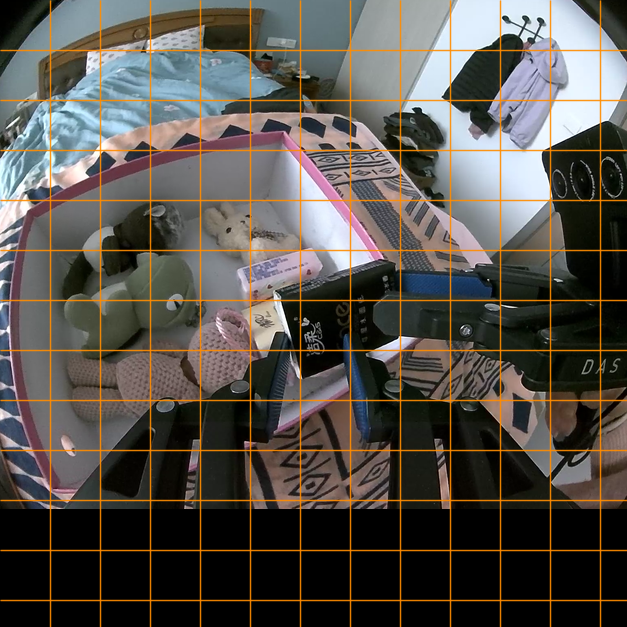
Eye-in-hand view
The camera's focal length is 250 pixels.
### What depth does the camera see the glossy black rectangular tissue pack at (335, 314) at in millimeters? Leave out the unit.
118

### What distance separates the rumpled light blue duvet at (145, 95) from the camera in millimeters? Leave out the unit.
722

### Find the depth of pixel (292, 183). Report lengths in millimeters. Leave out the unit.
260

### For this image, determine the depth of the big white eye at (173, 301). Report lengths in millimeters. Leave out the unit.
176

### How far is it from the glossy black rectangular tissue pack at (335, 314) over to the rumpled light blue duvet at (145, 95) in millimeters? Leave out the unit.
1185

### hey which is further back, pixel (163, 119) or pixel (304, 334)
pixel (163, 119)

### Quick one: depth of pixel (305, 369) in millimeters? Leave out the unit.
113

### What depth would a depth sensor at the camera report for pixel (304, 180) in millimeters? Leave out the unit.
239

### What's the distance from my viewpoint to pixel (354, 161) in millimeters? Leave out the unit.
444

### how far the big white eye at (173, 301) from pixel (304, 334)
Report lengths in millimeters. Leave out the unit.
125

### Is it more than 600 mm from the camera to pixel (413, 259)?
nope

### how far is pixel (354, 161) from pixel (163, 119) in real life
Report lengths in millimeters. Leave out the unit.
640

